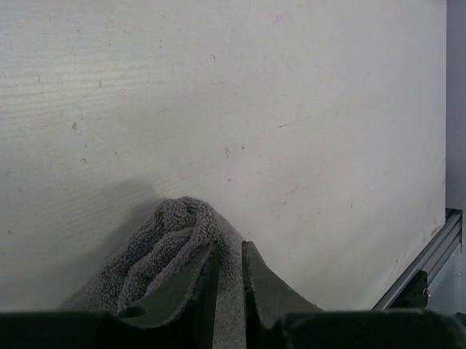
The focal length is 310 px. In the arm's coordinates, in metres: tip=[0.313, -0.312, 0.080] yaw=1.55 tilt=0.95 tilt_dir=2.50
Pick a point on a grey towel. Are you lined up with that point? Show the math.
Grey towel: pixel (185, 223)
Where the gripper would land if it went straight down: (188, 229)
Offset right in the picture ≈ 0.001 m
Offset up in the picture ≈ 0.002 m
Picture right, in the arm's axes = (cos(yaw), sin(yaw)) = (cos(1.55), sin(1.55)) = (0.021, 1.000)
Picture up, in the arm's axes = (-sin(yaw), cos(yaw)) = (-1.000, 0.021)
Move = offset right × picture right + offset up × picture up = 0.001 × (0.021, 1.000) + 0.002 × (-1.000, 0.021) = (-0.002, 0.001) m
Goal = tip + move = (0.313, -0.312) + (-0.002, 0.001) = (0.311, -0.311) m
Distance to move = √((-0.002)² + 0.001²) = 0.002 m
Lined up (within 0.02 m)? 0.002 < 0.02, so yes
